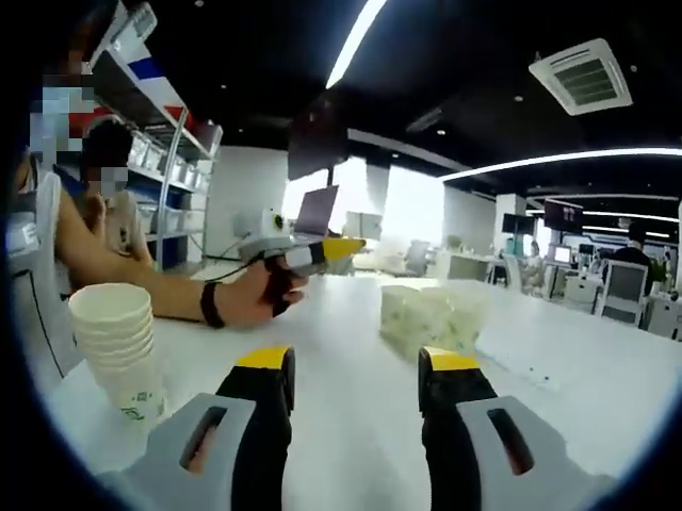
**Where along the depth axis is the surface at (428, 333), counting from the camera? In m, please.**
approximately 0.27m

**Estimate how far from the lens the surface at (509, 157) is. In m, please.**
approximately 3.47m

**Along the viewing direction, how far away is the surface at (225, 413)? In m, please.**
approximately 0.05m

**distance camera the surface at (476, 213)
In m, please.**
approximately 5.85m

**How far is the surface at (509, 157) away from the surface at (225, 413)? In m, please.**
approximately 5.01m

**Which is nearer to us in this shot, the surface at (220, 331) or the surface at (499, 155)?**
the surface at (220, 331)

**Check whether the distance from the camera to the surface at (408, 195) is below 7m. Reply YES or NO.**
YES

